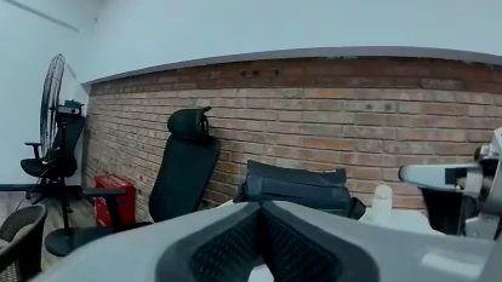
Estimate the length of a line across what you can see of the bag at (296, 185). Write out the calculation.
Physical size ≈ 29.9 cm
Edges: (245, 178), (350, 194)
Apparent size = √((350 − 245)² + (194 − 178)²) = 106 px
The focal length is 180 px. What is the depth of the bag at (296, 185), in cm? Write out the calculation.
Depth = focal length × physical size ÷ apparent size = 180 × 29.9 ÷ 106 = 50.8 cm
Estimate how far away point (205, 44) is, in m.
0.96
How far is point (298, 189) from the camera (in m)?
0.49
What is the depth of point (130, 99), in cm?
140.2
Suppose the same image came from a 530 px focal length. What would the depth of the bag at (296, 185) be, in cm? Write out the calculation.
Depth = focal length × physical size ÷ apparent size = 530 × 29.9 ÷ 106 = 149.5 cm
